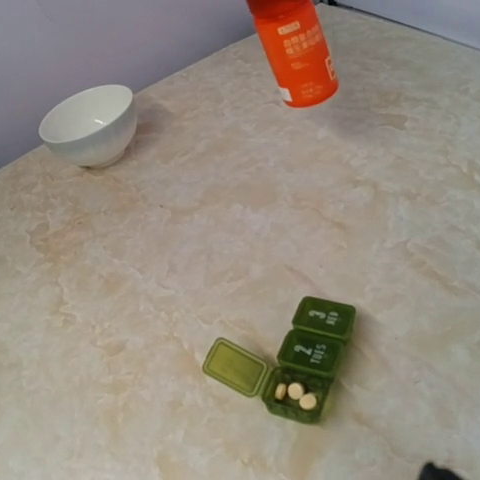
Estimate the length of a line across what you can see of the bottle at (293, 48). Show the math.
Physical span ≈ 5.1 cm
Endpoints: (267, 57), (324, 38)
Span in the image = √((324 − 267)² + (57 − 38)²) = 60 px
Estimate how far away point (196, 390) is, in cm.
36.3
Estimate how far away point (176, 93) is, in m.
0.69
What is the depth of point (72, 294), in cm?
46.8
